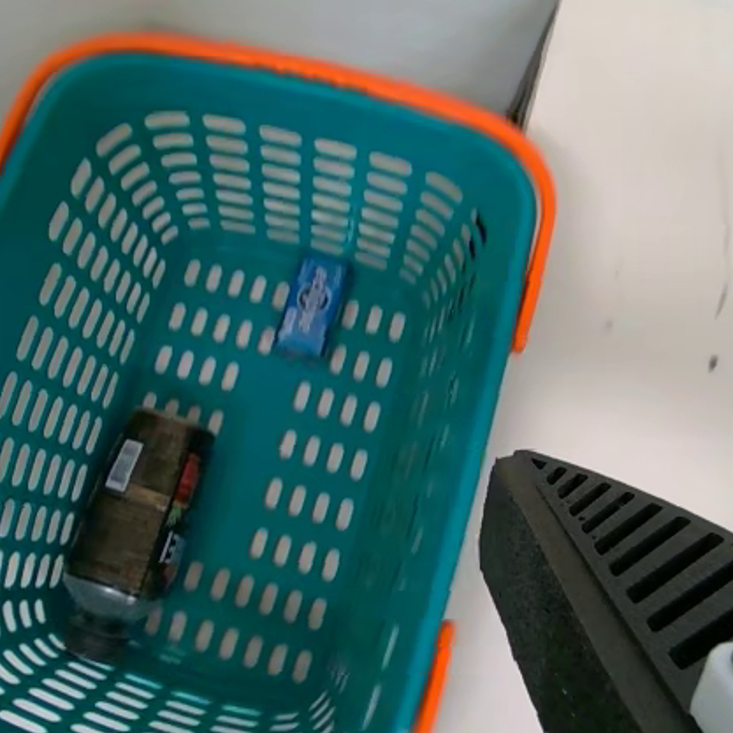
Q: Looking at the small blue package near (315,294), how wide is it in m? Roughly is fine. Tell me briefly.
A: The small blue package near (315,294): about 0.04 m.
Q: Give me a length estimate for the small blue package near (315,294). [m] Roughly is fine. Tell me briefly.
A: Around 0.08 m long.
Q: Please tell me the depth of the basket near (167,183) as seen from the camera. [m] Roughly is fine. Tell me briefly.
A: Maybe 0.46 m.
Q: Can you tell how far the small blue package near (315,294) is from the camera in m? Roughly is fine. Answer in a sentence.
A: The camera is 0.50 m from the small blue package near (315,294).
